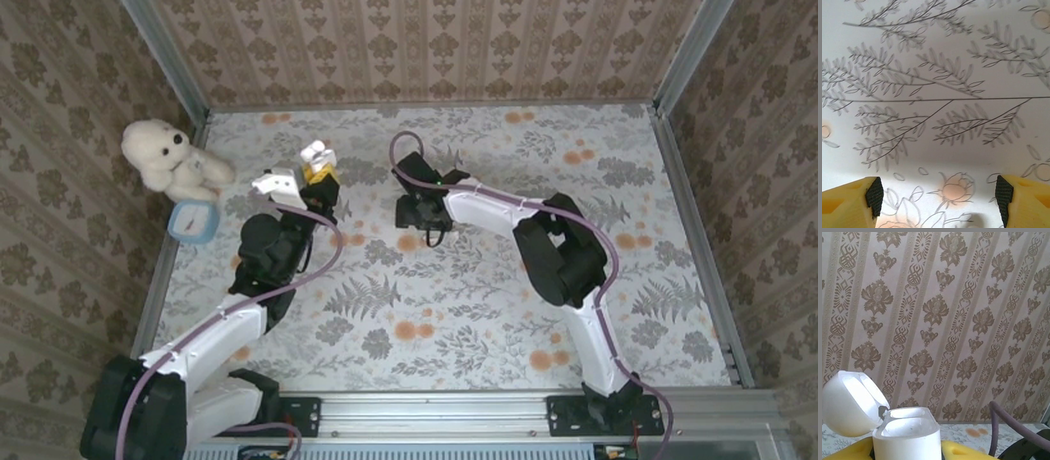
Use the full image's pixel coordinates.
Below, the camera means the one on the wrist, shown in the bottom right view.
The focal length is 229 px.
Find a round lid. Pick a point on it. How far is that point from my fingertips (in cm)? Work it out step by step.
Where the fingertips would meet: pixel (910, 451), depth ≈ 9.4 cm
Round lid: pixel (850, 403), depth ≈ 7.0 cm
Ahead = object depth - fingertip depth = 7.0 - 9.4 = -2.4 cm
Right of the fingertips ≈ -1.9 cm
Down from the fingertips ≈ -2.4 cm
Total distance = √(ahead² + right² + down²) = √((-2.4)² + (-1.9)² + (-2.4)²) = 3.9 cm
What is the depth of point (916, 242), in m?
0.463
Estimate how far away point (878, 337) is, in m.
0.518
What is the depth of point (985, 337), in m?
0.613
